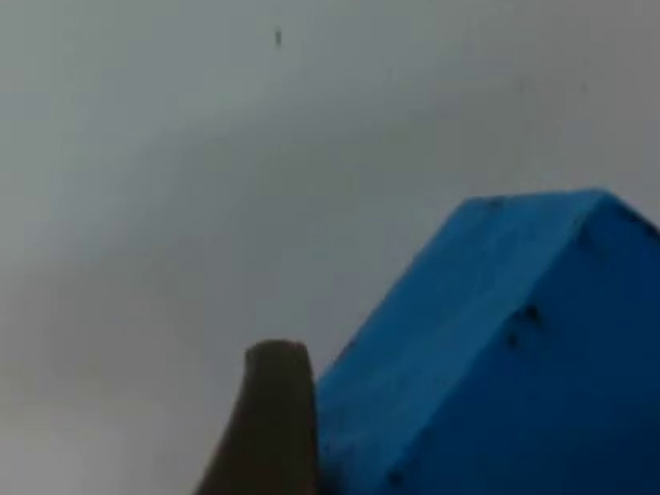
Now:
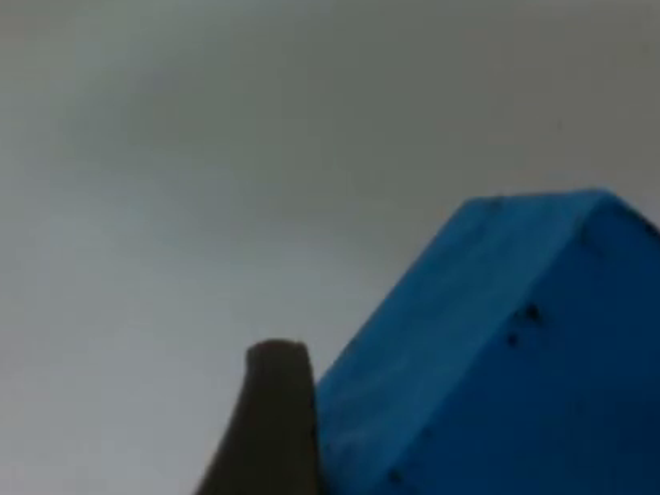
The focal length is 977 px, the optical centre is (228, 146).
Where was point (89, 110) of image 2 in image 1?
out of view
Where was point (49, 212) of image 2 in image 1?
out of view
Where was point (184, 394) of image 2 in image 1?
out of view
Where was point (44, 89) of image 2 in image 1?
out of view
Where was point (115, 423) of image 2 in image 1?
out of view
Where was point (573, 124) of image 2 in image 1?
out of view
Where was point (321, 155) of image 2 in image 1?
out of view
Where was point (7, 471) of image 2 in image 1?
out of view
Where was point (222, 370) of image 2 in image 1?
out of view
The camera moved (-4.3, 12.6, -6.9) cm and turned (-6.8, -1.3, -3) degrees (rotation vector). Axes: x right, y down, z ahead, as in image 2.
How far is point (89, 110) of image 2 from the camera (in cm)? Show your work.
Match in image 1: out of view, so can't triangulate
Depth by eye: about 23.3 cm
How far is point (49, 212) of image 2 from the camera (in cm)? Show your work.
Match in image 1: out of view, so can't triangulate
Depth by eye: about 23.5 cm
